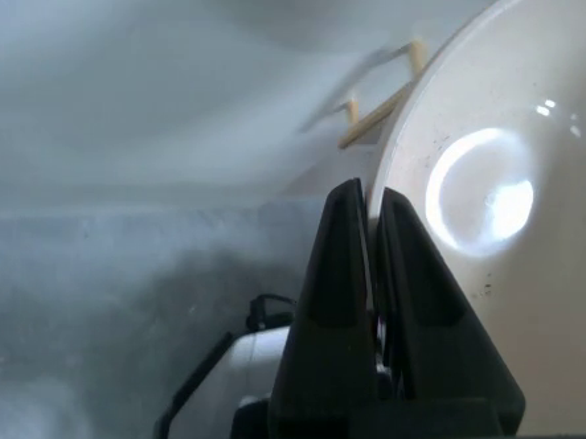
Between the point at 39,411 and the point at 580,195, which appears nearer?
the point at 580,195

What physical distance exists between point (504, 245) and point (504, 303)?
26 millimetres

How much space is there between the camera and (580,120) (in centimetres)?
16.9

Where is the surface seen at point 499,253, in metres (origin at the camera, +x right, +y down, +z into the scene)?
(0.093, 0.015, 0.186)

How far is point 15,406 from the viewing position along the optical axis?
0.739m

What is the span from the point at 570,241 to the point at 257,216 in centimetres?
75.8

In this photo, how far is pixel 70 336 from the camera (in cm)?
77.6

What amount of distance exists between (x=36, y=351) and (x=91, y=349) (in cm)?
8.2

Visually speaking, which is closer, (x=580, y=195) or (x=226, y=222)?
(x=580, y=195)

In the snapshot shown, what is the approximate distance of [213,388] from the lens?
2.042ft

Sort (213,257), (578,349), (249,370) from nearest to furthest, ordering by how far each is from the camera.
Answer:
(578,349)
(249,370)
(213,257)

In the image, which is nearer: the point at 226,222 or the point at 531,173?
the point at 531,173

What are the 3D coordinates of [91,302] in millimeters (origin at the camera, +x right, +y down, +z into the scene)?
(-350, 145, 793)

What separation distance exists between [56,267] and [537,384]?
2.609 ft

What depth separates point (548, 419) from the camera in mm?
158

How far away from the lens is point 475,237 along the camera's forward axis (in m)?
0.184

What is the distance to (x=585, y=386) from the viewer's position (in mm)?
164

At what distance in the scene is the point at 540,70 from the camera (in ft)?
0.512

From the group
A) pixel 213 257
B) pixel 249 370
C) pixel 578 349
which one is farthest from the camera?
pixel 213 257

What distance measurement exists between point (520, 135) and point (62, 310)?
0.800 metres

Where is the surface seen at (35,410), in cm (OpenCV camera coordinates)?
(-42.1, 31.4, 74.8)

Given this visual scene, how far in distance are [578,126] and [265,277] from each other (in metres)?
0.767

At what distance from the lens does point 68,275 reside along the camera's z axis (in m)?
0.786
